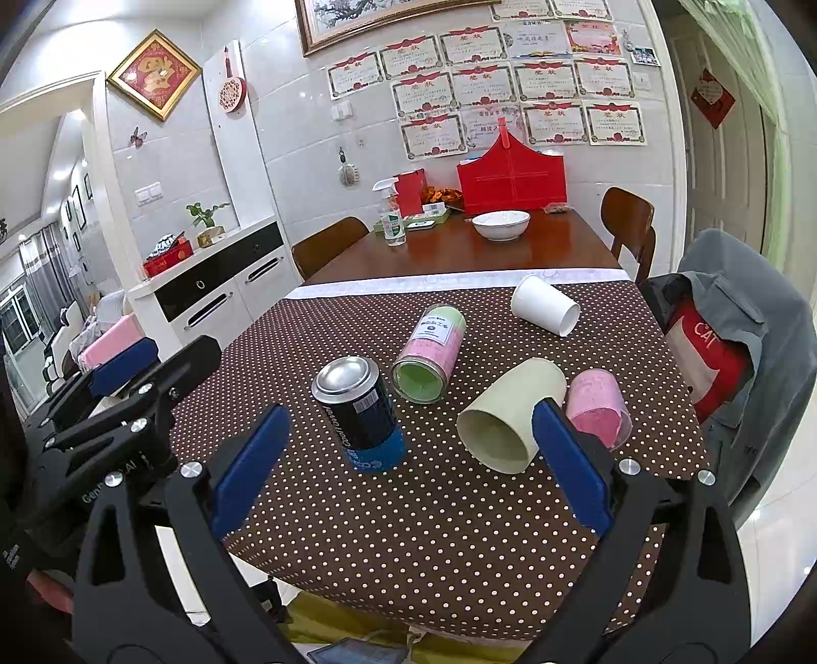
Pushing the pink cup at column 598, row 404 to the white bowl at column 501, row 225 moves it, in depth from the camera, farther
The translation of the white paper cup at column 545, row 305 that puts it where the dark can at column 360, row 411 is, in camera coordinates, is 0.231 m left, 0.095 m down and 0.157 m back.
To be in the horizontal centre of the wrist-camera image, the pink cup at column 598, row 404 would need to be nudged to the left.
Moving the dark can at column 360, row 411 over to the white bowl at column 501, row 225 requires a horizontal shift in the frame to the right.
Sliding the pink cup at column 598, row 404 over to the white bowl at column 501, row 225 would move it in the image in this vertical direction: up.
the cream cup at column 513, row 414 is the destination; in depth from the camera, the white paper cup at column 545, row 305 goes closer
toward the pink-and-green jar at column 429, row 353, the camera-relative depth direction for the white bowl at column 501, row 225: closer
